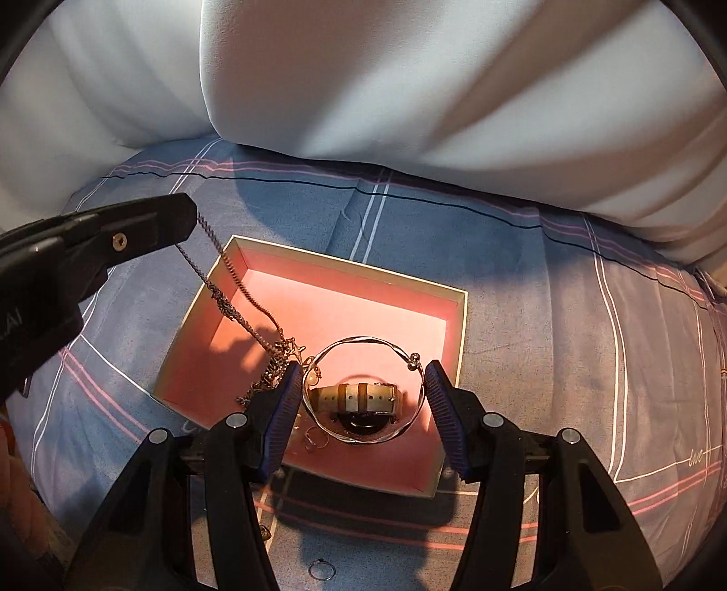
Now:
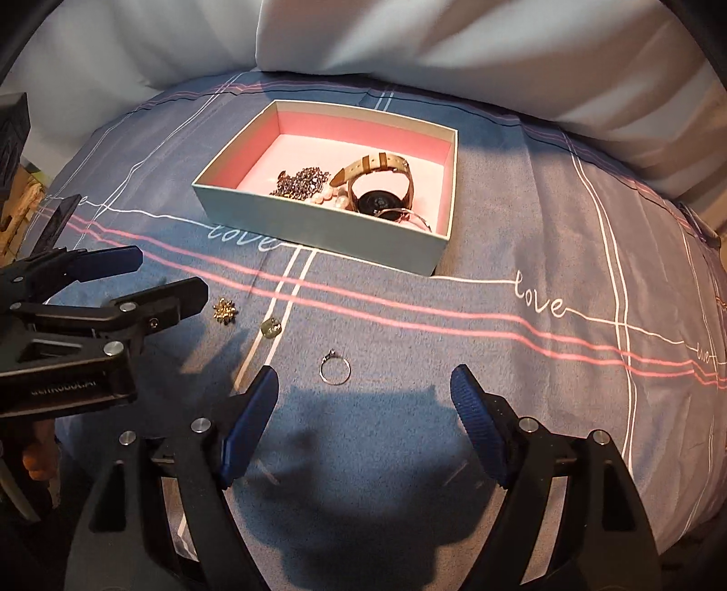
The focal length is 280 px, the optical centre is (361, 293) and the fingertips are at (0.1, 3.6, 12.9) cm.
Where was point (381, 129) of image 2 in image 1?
[371, 284]
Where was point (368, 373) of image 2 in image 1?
[350, 573]
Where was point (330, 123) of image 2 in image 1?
[307, 270]
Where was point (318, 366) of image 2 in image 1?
[306, 568]
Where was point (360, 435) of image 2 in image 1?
out of view
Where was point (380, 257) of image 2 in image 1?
[364, 481]
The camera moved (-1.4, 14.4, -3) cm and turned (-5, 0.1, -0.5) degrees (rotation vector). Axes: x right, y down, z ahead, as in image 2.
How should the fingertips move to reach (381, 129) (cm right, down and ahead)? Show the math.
In image 1: (371, 284)
Lens distortion: too large to triangulate
Depth by eye ≈ 25.7 cm
Right of the camera ≈ 2.1 cm
Down from the camera ≈ -17.3 cm
From the fingertips = (right, down, depth) - fingertips = (2.1, -17.3, 25.7) - (0.1, 3.6, 12.9) = (2.0, -20.9, 12.8) cm
Between the fingers? no
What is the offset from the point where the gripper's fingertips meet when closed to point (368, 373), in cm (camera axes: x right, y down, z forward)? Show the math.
In image 1: (350, 573)
Lens distortion: too large to triangulate
Depth by eye ≈ 17.4 cm
Right of the camera = (x - centre x) · depth / focal length = (368 - 361) · 17.4 / 280 = 0.4 cm
Down from the camera = (y - centre y) · depth / focal length = (373 - 293) · 17.4 / 280 = 5.0 cm
From the fingertips = (right, down, depth) - fingertips = (0.4, 5.0, 17.4) - (0.1, 3.6, 12.9) = (0.3, 1.4, 4.5) cm
Between the fingers? no
